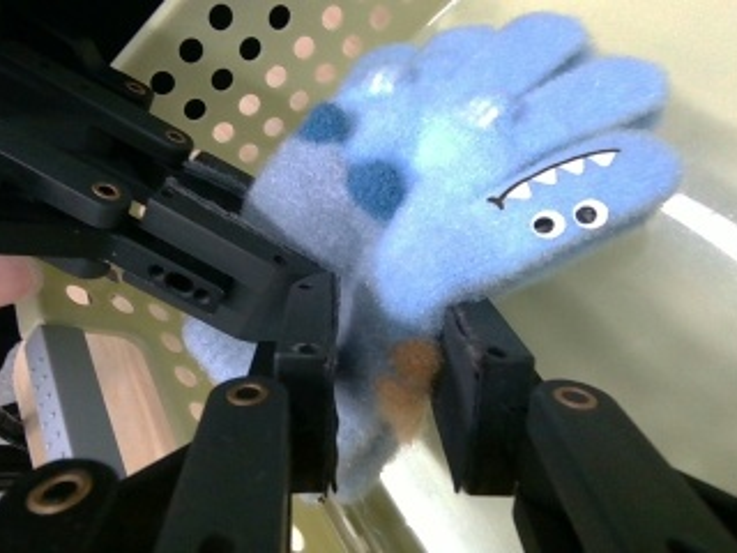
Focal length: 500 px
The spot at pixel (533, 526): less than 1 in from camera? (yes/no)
No.
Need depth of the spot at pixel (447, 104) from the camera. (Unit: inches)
The depth is 3.9 in.
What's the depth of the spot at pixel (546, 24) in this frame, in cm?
Maybe 10.1 cm.
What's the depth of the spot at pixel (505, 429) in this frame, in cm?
Roughly 7.4 cm.
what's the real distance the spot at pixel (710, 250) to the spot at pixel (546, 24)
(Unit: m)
Approximately 0.085 m.
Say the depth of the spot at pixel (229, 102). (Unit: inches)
Approximately 7.5 in.
